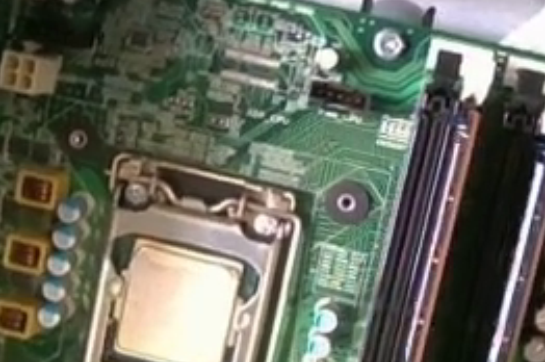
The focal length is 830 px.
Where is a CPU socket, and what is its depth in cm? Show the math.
Location: (202, 242)
Opposite edges: (102, 278), (283, 304)
Apparent size = sqrt((283 - 102)**2 + (304 - 278)**2) = 183 px
Physical size ~ 5.0 cm
Distance from the camera = focal length * physical size / apparent size = 830 * 5.0 / 183 = 22.7 cm
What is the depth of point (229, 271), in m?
0.219
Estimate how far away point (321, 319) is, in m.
0.216
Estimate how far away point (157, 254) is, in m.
0.220
